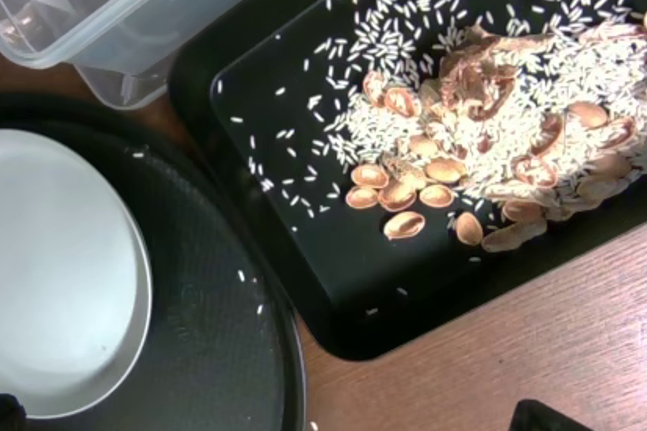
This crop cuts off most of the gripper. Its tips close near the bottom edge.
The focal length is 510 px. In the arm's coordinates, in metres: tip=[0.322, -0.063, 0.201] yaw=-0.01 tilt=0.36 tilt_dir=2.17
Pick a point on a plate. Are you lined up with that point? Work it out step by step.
Plate: at (22, 267)
Spot straight below the gripper: (339, 251)
Error right in the picture ≈ -0.211 m
Error up in the picture ≈ -0.020 m
Picture right, in the arm's axes = (cos(yaw), sin(yaw)) = (cos(-0.01), sin(-0.01)) = (1.000, -0.010)
Picture up, in the arm's axes = (-sin(yaw), cos(yaw)) = (0.010, 1.000)
Move = error right × picture right + error up × picture up = -0.211 × (1.000, -0.010) + (-0.020) × (0.010, 1.000) = (-0.211, -0.018) m
New position = tip + move = (0.322, -0.063) + (-0.211, -0.018) = (0.111, -0.081) m
Distance to move = √((-0.211)² + (-0.018)²) = 0.212 m
Lined up (within 0.02 m)? 0.212 ≥ 0.02, so no
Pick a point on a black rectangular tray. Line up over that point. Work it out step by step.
Black rectangular tray: at (373, 287)
Spot straight below the gripper: (339, 251)
Error right in the picture ≈ 0.020 m
Error up in the picture ≈ -0.021 m
Picture right, in the arm's axes = (cos(yaw), sin(yaw)) = (cos(-0.01), sin(-0.01)) = (1.000, -0.010)
Picture up, in the arm's axes = (-sin(yaw), cos(yaw)) = (0.010, 1.000)
Move = error right × picture right + error up × picture up = 0.020 × (1.000, -0.010) + (-0.021) × (0.010, 1.000) = (0.020, -0.021) m
New position = tip + move = (0.322, -0.063) + (0.020, -0.021) = (0.342, -0.084) m
Distance to move = √(0.020² + (-0.021)²) = 0.029 m
Lined up to begin with (within 0.02 m)? 0.029 ≥ 0.02, so no
